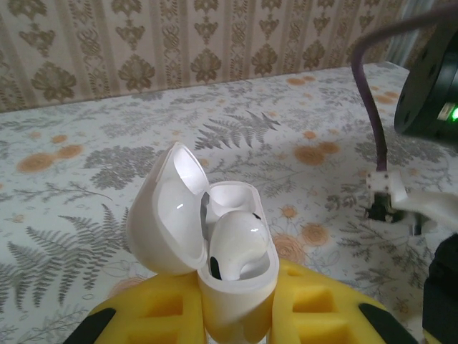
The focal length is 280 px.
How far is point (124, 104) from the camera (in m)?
0.486
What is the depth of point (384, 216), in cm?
21.4
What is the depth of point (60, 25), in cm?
44.1
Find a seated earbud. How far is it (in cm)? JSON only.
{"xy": [239, 243], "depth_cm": 6.7}
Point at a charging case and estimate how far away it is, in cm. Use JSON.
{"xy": [169, 238], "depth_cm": 5.8}
